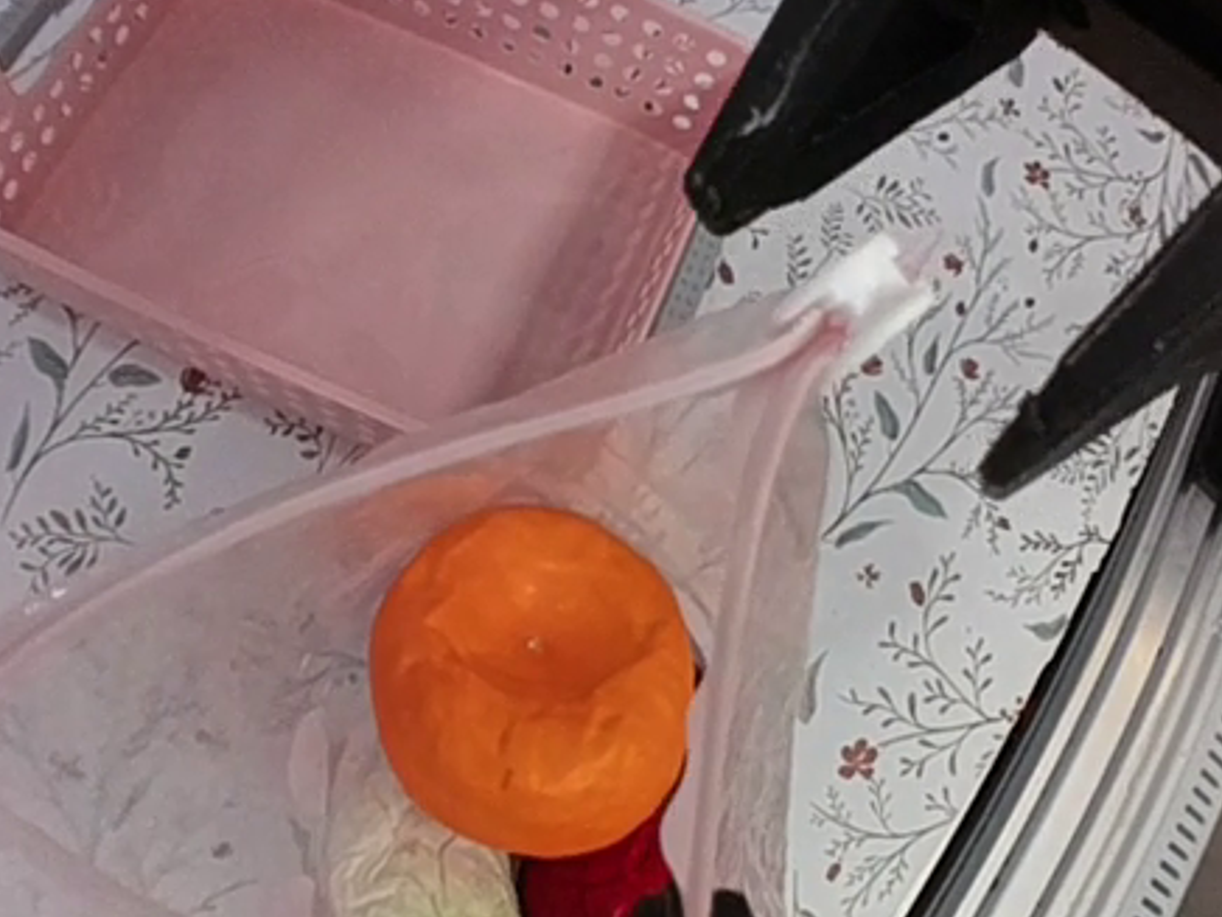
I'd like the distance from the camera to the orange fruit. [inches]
7.8
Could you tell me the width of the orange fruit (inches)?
2.7
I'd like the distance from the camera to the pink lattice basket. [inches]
15.5
